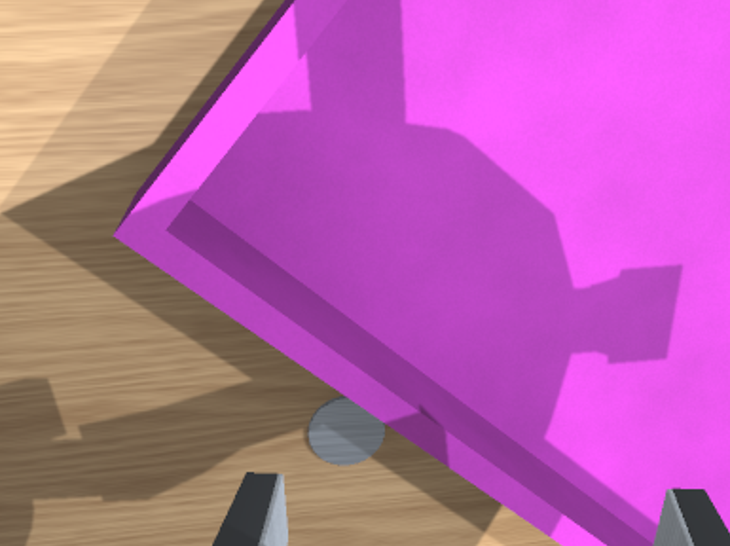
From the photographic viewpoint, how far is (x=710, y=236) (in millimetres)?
219

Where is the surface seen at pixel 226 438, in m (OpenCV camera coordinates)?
(-0.040, 0.048, 0.221)

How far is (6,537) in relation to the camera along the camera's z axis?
0.723 ft

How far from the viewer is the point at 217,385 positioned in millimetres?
215

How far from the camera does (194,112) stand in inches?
7.53

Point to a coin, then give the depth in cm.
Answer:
[344, 433], 22.3 cm

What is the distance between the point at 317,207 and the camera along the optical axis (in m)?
0.200

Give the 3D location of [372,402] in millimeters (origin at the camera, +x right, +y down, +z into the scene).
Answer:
(2, 31, 180)

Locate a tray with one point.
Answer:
(643, 213)

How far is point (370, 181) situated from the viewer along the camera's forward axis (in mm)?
200

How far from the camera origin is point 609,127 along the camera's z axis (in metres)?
0.204

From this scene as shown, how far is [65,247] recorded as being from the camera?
0.197 metres
